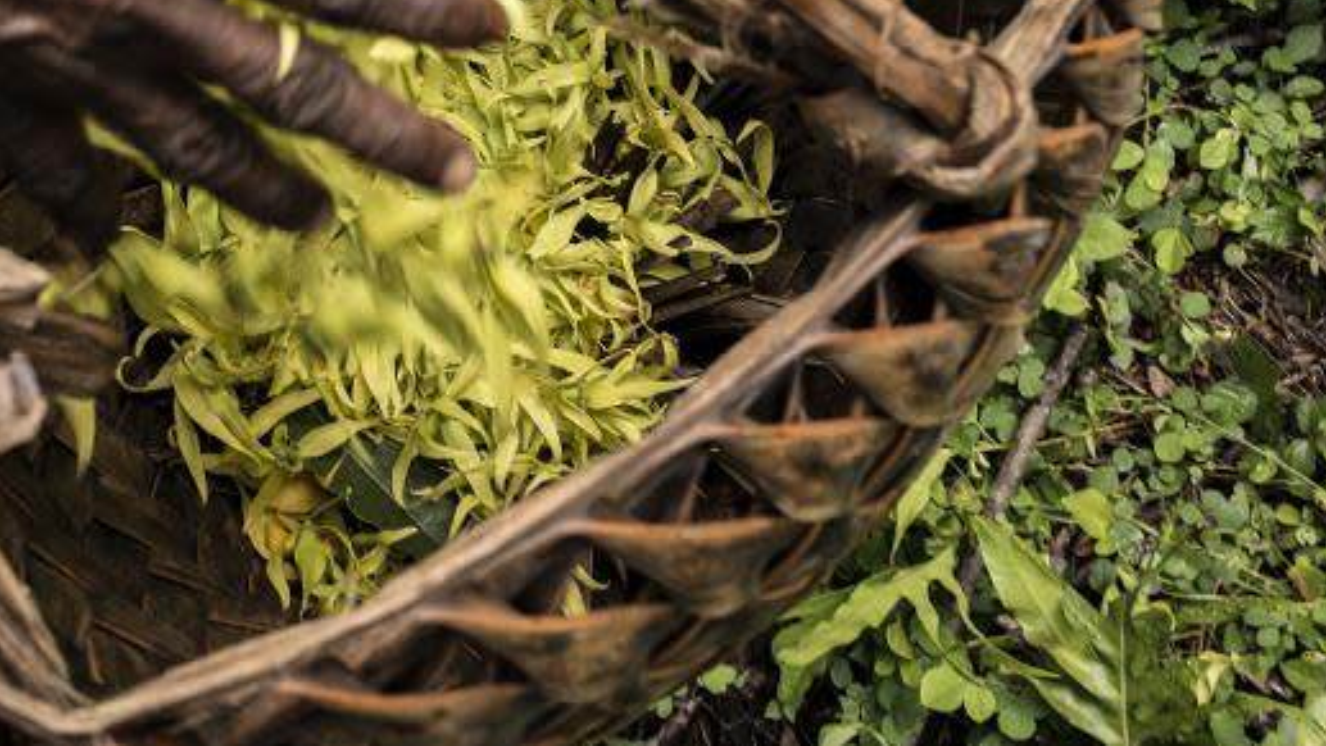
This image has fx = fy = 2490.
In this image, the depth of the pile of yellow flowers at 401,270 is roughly 66.5 cm.
